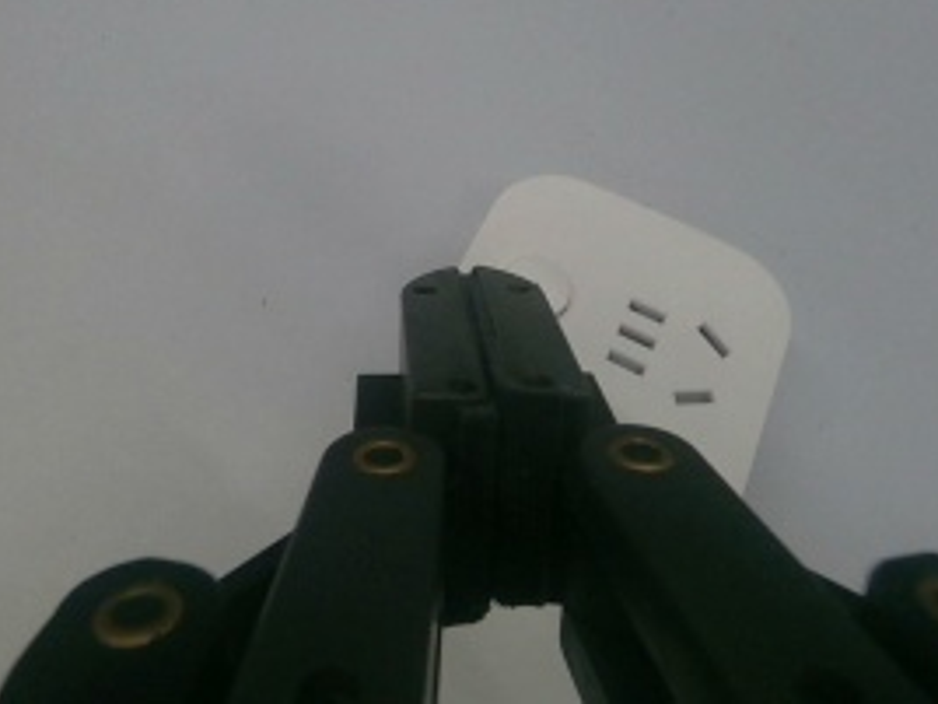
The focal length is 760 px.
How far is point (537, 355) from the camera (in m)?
0.082
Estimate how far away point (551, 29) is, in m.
0.238
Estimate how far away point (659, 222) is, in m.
0.166
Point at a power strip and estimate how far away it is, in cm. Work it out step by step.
Position in the image: (677, 337)
Endpoints: (484, 217), (776, 391)
Span in the image = √((776 − 484)² + (391 − 217)²) = 340 px
True span ≈ 6.8 cm
Distance from the camera = focal length × true span / span in the image = 760 × 6.8 / 340 = 15.2 cm
